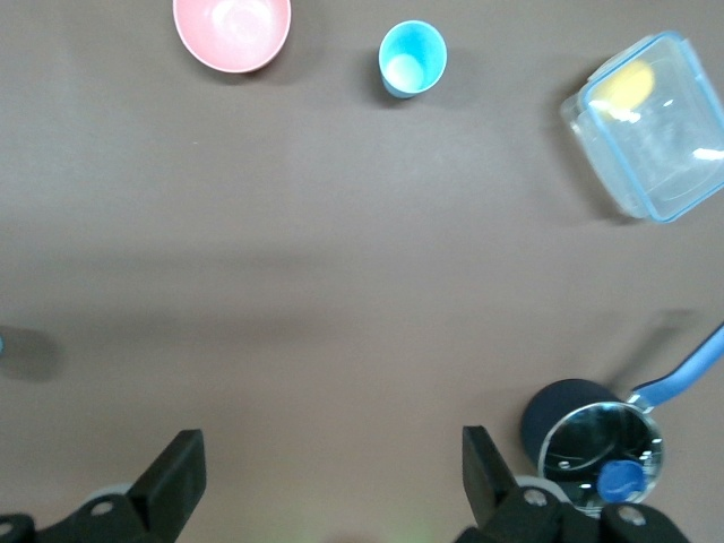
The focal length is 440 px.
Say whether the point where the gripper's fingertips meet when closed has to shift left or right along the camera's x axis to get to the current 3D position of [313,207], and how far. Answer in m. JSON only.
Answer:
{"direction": "left", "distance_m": 0.059}

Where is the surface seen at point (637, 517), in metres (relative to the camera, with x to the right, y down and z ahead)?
(0.058, 0.052, 0.093)

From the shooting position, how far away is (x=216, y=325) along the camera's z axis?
62.6 centimetres

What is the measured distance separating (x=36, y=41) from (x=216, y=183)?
0.922ft

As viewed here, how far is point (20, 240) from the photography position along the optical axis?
23.51 inches

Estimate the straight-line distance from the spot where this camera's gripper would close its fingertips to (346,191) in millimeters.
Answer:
467

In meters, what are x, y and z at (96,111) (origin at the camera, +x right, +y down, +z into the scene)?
(-0.353, -0.213, 0.570)

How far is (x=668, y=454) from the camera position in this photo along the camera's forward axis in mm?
678

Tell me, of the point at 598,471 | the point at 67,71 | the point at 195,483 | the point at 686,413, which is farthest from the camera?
the point at 686,413

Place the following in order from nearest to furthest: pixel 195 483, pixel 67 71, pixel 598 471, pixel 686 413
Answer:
pixel 195 483
pixel 67 71
pixel 598 471
pixel 686 413

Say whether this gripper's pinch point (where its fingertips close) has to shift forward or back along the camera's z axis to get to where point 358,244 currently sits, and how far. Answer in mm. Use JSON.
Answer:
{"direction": "forward", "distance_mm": 446}

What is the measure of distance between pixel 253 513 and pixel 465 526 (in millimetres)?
336

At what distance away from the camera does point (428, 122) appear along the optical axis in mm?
585

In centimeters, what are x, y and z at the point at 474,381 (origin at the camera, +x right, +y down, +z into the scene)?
(16.3, 16.2, 65.1)

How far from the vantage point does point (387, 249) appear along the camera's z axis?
61.2 centimetres

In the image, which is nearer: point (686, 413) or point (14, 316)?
point (14, 316)

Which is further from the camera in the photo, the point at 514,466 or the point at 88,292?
the point at 514,466

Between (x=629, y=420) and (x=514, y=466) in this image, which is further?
(x=514, y=466)

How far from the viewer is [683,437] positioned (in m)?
0.673

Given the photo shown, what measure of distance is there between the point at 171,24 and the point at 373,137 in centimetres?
29.5

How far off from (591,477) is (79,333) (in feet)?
2.464

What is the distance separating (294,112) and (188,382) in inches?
16.30

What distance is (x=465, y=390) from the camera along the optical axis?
653 millimetres

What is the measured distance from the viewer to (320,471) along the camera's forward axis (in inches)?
26.38

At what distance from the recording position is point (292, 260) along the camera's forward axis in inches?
24.09

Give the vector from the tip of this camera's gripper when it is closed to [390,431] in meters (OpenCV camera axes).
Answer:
(0.050, 0.180, 0.498)

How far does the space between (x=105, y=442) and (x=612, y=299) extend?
783 millimetres
